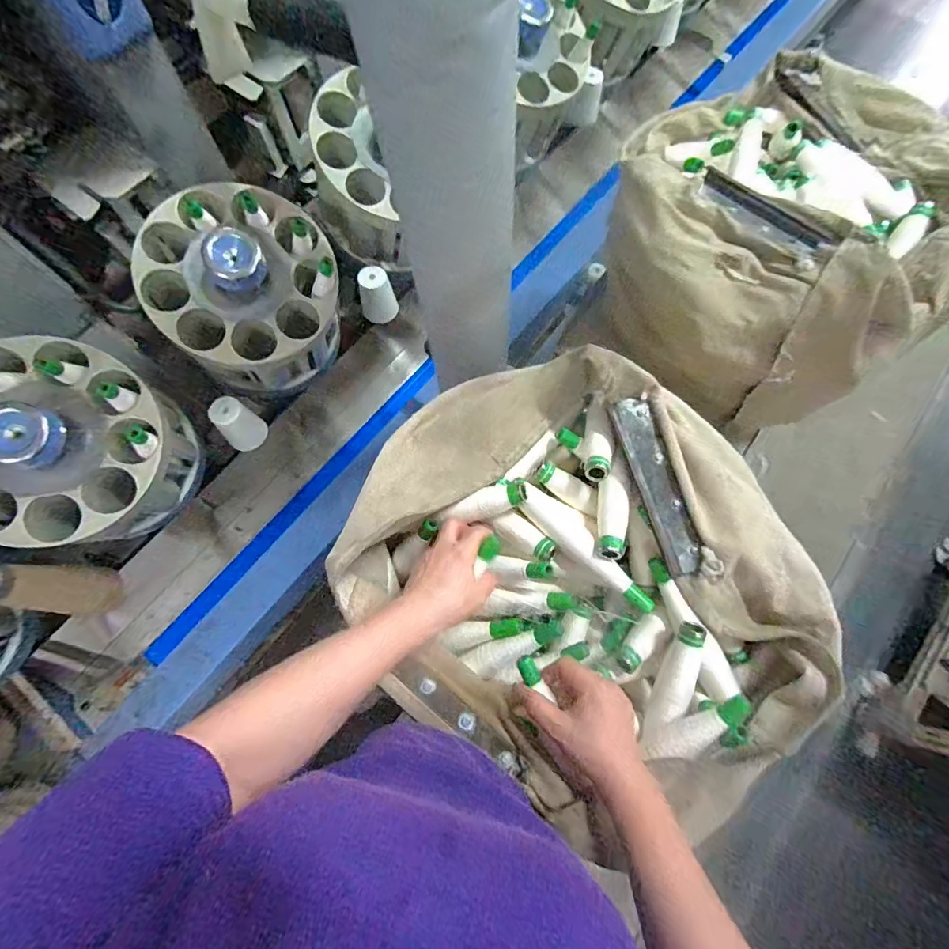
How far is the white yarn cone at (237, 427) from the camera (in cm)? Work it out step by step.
Opposite edges: (214, 400), (260, 446)
Actual span ≈ 9.6 cm
Span in pixels = √((260 − 214)² + (446 − 400)²) = 65 px
Focal length ≈ 460 px
Depth = focal length × actual span / span in pixels = 460 × 9.6 / 65 = 67.9 cm
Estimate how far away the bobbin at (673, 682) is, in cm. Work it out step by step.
Opposite edges: (696, 623), (648, 758)
Actual span ≈ 14.3 cm
Span in pixels = √((696 − 648)² + (758 − 623)²) = 143 px
Depth = focal length × actual span / span in pixels = 460 × 14.3 / 143 = 46.0 cm
